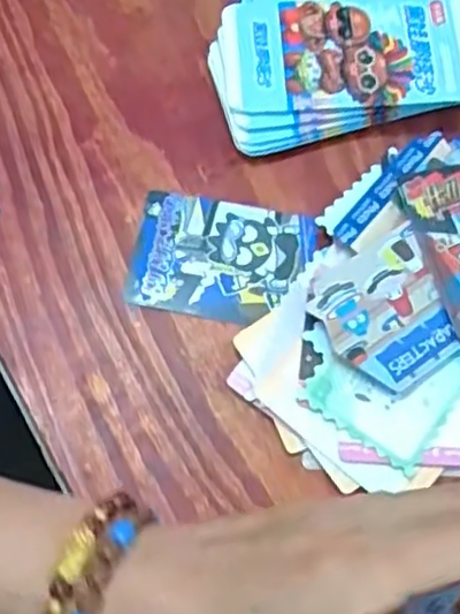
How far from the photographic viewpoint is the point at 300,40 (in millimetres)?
403

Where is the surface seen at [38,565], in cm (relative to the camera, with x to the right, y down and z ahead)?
(-6.5, 8.7, 25.2)

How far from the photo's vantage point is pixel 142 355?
364mm

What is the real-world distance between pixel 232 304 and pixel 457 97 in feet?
0.511

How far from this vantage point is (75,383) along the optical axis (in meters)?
0.359

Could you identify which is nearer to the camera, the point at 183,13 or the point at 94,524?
the point at 94,524

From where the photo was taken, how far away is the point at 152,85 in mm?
421

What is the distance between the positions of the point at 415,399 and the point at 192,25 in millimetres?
239

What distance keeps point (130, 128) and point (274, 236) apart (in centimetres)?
9.8

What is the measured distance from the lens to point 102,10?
43.7 centimetres

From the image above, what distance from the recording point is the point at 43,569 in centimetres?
25.2

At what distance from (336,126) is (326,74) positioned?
26 mm

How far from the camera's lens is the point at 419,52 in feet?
1.312

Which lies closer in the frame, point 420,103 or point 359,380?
point 359,380

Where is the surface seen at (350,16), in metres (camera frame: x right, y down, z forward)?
(0.063, -0.151, 0.408)

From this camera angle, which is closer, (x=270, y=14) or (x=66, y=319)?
(x=66, y=319)

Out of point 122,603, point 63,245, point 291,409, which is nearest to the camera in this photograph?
point 122,603

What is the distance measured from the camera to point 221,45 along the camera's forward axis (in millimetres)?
407

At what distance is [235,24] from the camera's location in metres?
0.407

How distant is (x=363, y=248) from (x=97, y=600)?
0.673ft

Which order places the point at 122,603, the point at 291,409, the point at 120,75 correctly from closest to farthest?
the point at 122,603, the point at 291,409, the point at 120,75

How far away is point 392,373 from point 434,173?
0.350 ft

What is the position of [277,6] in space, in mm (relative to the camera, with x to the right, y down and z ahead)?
(25, -157, 411)
